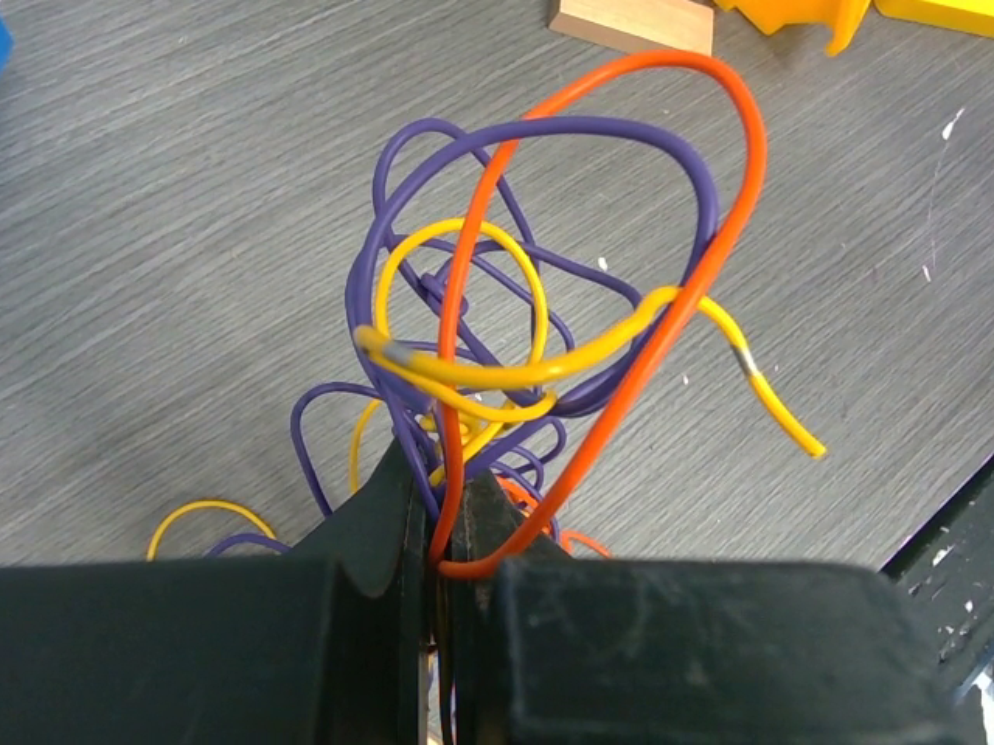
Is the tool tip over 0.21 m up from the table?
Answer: no
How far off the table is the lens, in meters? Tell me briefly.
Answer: The camera is 0.248 m above the table.
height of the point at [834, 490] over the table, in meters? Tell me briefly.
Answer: The point at [834, 490] is 0.000 m above the table.
